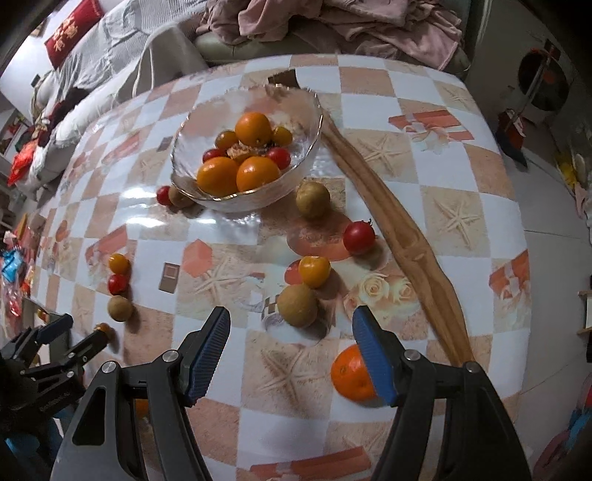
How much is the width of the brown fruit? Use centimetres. about 2.8 centimetres
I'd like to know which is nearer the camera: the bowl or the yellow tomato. the yellow tomato
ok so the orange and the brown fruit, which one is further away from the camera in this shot the brown fruit
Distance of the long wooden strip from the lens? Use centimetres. about 14.9 centimetres
